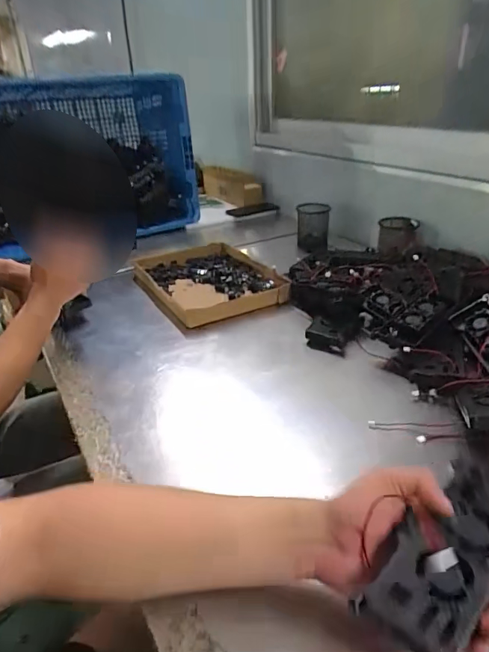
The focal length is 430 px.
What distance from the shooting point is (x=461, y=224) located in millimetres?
1023

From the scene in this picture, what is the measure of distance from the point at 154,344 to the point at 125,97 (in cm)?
99.0

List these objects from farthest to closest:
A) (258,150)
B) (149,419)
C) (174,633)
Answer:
(258,150) → (149,419) → (174,633)

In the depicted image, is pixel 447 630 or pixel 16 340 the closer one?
pixel 447 630

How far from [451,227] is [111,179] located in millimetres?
951

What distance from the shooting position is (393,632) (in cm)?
28.7

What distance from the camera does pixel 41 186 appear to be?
4.503 feet

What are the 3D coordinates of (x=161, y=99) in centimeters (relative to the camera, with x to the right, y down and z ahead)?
(-24.4, -66.9, 128.1)

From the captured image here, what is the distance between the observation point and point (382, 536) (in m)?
0.335

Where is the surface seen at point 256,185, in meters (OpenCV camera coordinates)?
(0.039, -0.478, 1.472)

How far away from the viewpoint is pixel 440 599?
11.39 inches

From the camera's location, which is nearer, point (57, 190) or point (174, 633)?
point (174, 633)

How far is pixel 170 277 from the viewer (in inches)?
39.07

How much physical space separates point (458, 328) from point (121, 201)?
106.7cm

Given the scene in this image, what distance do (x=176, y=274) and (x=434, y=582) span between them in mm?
813

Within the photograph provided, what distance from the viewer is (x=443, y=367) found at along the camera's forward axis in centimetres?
60.3

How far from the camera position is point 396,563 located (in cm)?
30.7

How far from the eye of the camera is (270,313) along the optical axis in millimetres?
825

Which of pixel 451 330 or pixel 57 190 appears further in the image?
pixel 57 190

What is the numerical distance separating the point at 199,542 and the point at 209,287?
64.5cm

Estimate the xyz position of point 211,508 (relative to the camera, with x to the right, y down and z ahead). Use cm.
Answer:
(-2.8, 15.7, 37.3)

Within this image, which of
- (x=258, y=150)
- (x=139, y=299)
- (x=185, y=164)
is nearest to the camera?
(x=139, y=299)

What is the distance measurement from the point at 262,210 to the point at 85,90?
2.371 feet
